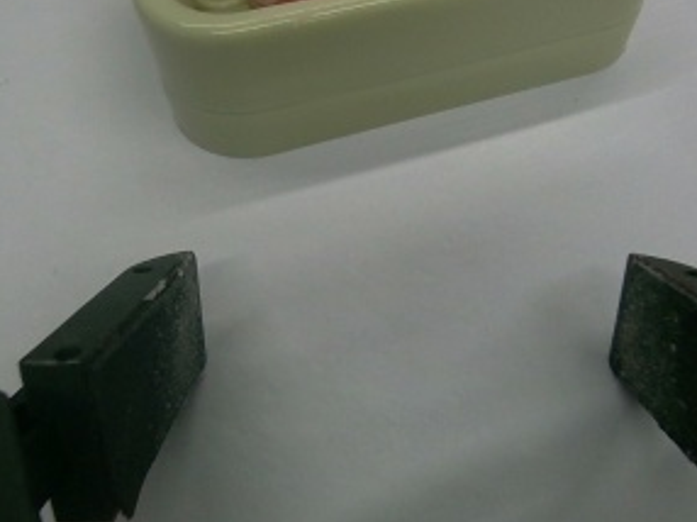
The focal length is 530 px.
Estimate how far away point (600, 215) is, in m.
0.116
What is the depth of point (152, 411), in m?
0.073
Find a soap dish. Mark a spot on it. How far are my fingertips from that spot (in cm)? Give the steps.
Where the fingertips would meet: at (401, 289), depth ≈ 11.4 cm
Soap dish: at (296, 74), depth ≈ 10.9 cm
Forward = object depth − fingertip depth = 10.9 − 11.4 = -0.5 cm
Right of the fingertips ≈ -2.2 cm
Down from the fingertips ≈ -4.4 cm
Distance = √(forward² + right² + down²) = √((-0.5)² + (-2.2)² + (-4.4)²) = 4.9 cm
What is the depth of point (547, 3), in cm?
11.4
